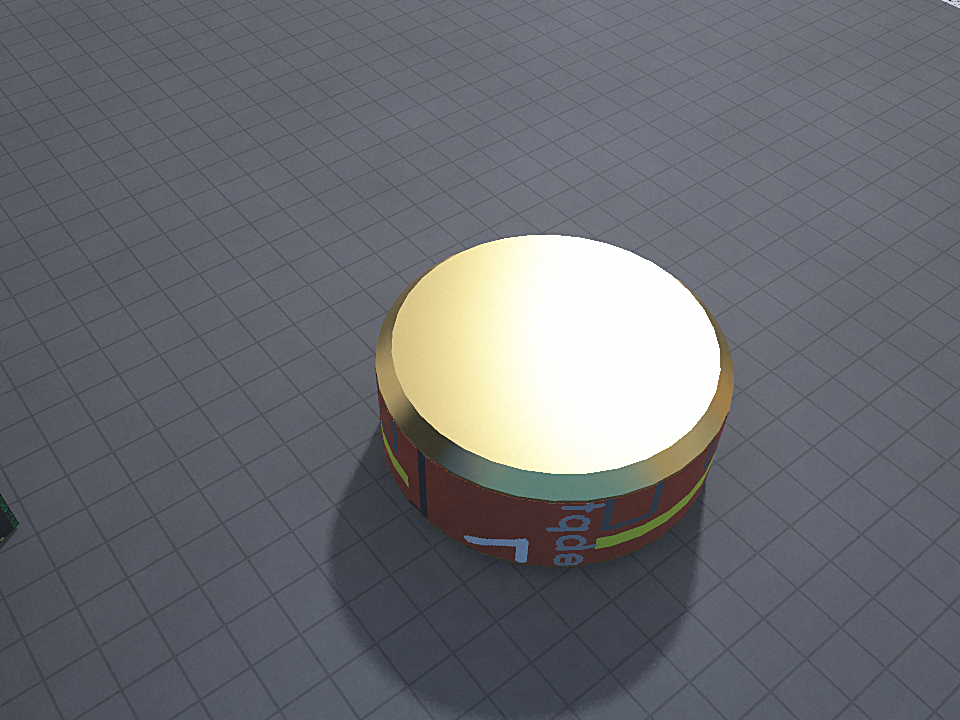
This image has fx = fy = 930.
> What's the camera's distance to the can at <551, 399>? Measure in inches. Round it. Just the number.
8
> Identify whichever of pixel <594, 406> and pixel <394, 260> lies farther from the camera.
pixel <394, 260>
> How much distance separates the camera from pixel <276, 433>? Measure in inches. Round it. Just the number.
10
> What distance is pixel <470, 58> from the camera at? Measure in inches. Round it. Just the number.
15
